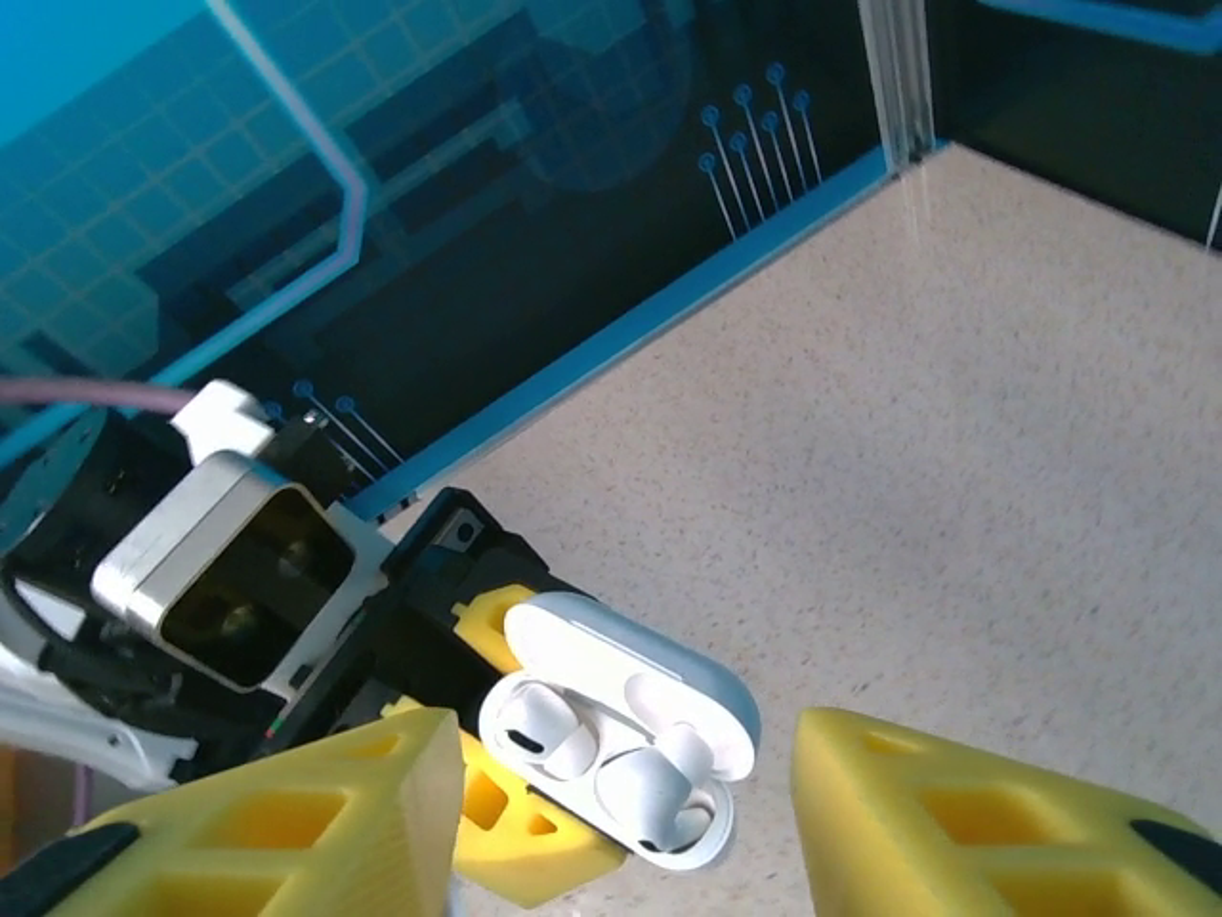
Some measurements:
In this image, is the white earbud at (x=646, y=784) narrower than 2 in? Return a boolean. True
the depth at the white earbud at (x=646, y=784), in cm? 14 cm
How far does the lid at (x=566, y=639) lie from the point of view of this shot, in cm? 15 cm
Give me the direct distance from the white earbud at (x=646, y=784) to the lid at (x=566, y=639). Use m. 0.03 m
